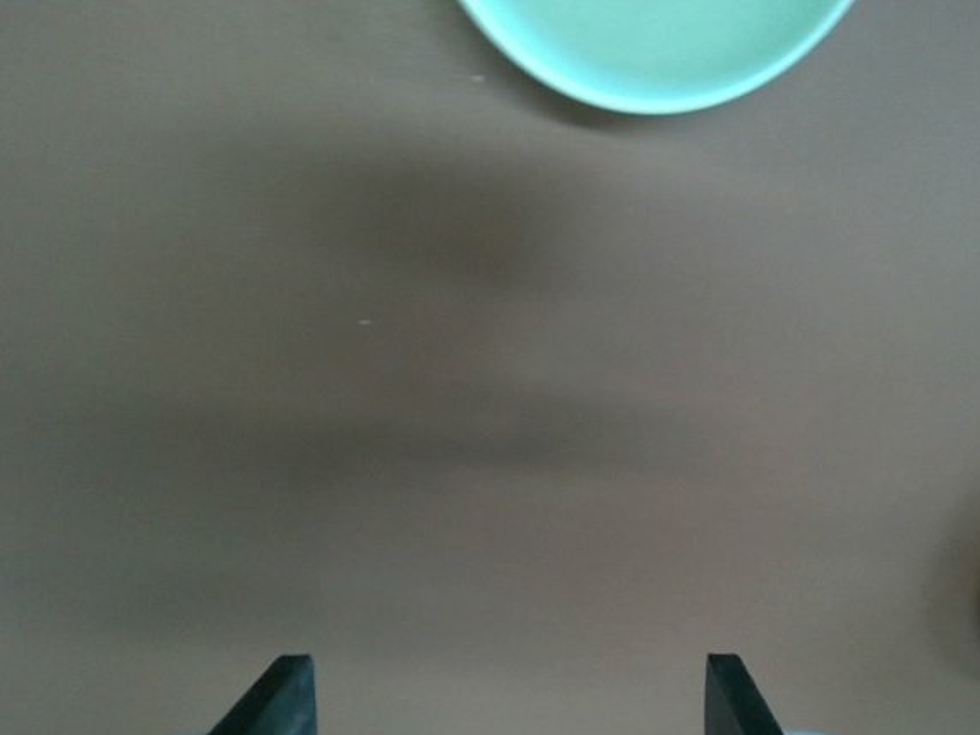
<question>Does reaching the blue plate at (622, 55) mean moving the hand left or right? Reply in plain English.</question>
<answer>Right for the blue plate.</answer>
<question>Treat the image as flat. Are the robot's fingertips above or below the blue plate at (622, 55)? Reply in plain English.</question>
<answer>The robot's fingertips appear below the blue plate at (622, 55) in the image.</answer>
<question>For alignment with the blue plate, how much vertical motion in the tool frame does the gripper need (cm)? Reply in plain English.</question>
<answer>Target offset 18.3 cm up.</answer>
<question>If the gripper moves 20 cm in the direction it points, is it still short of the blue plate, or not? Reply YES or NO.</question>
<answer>NO</answer>
